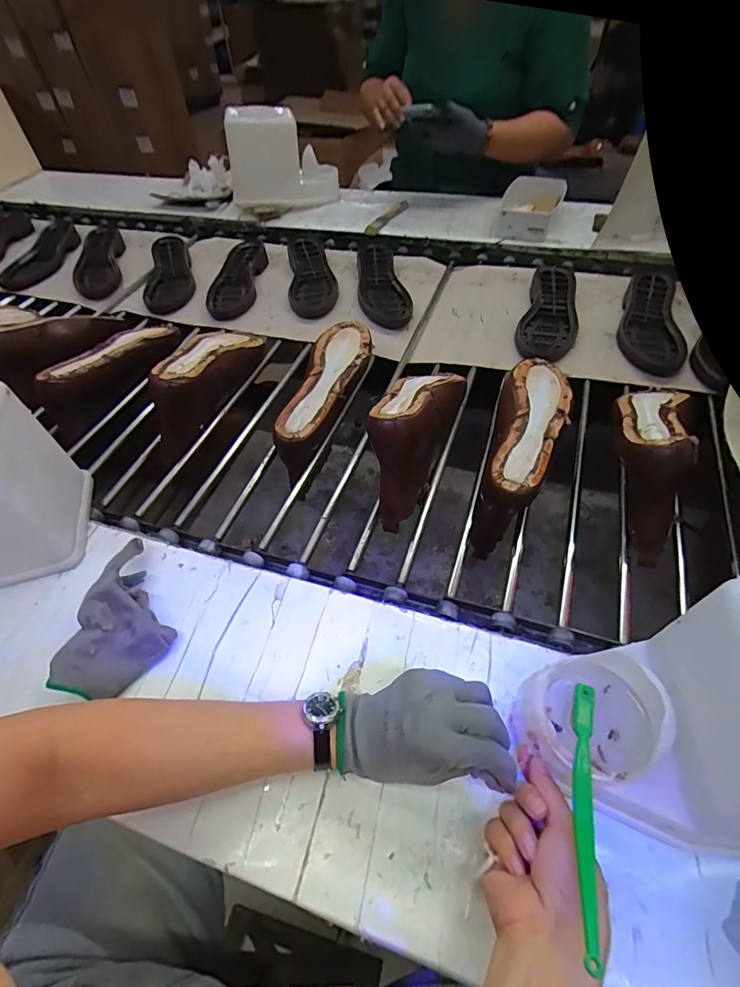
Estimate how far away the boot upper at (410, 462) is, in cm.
57.2
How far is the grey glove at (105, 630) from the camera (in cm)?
42.8
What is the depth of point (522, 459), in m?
0.560
